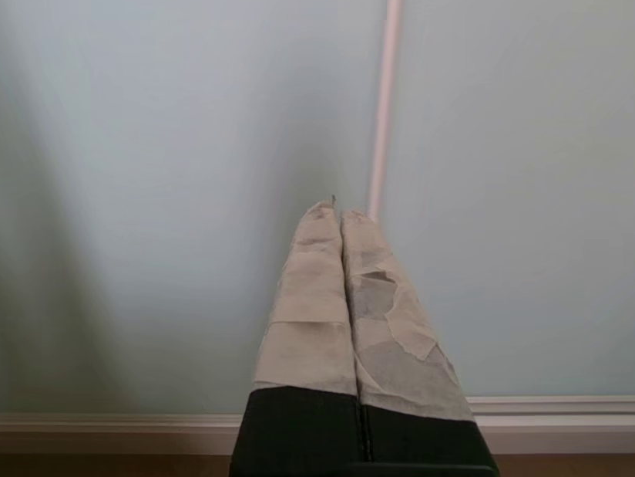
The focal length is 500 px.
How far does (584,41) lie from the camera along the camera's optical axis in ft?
1.860

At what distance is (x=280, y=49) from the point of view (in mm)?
560

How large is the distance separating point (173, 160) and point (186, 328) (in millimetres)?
270

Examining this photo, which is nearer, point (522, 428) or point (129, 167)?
point (129, 167)

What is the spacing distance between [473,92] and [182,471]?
29.64 inches

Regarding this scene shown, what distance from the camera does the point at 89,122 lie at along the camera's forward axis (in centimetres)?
58.9

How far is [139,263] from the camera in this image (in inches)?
27.11

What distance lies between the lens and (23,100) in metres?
0.572

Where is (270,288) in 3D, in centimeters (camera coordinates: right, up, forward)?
(-6.9, -7.2, 71.8)

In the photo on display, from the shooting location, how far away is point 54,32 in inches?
21.18

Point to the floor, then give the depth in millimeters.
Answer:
(26, 472), 831 millimeters

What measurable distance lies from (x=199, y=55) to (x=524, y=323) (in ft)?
1.945

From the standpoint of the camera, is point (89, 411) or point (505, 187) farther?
point (89, 411)

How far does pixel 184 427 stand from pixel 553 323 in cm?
62.6

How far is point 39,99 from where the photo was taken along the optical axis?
572 millimetres

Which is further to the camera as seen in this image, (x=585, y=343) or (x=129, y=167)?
(x=585, y=343)

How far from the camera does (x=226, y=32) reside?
0.550m

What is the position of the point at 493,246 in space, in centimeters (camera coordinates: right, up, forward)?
(24.0, -1.2, 69.6)
